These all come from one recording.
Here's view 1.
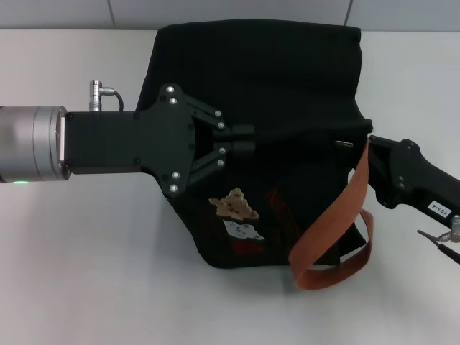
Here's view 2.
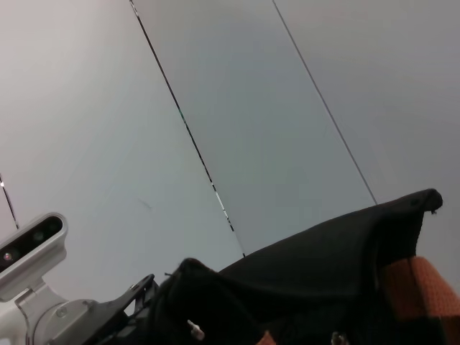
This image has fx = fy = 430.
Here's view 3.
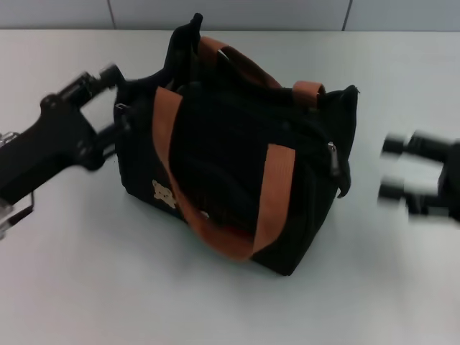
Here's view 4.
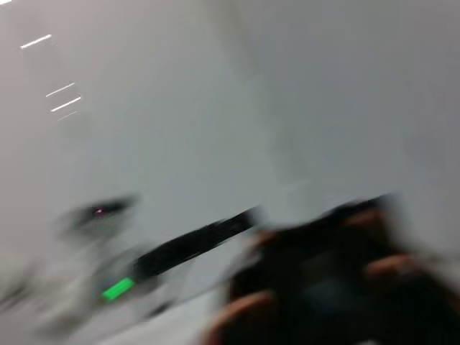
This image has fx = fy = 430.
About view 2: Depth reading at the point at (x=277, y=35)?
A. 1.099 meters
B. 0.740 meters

B. 0.740 meters

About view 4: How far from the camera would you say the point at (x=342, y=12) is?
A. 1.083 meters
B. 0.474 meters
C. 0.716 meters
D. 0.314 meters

C. 0.716 meters

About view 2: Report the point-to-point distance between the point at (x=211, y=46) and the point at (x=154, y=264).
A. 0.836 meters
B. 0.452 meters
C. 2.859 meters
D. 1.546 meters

B. 0.452 meters

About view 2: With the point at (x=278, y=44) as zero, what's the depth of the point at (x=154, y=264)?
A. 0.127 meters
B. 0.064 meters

A. 0.127 meters

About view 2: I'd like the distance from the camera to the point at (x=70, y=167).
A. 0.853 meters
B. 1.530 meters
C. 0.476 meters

A. 0.853 meters

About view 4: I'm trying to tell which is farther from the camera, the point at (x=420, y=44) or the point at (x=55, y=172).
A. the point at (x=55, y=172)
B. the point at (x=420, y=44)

A. the point at (x=55, y=172)

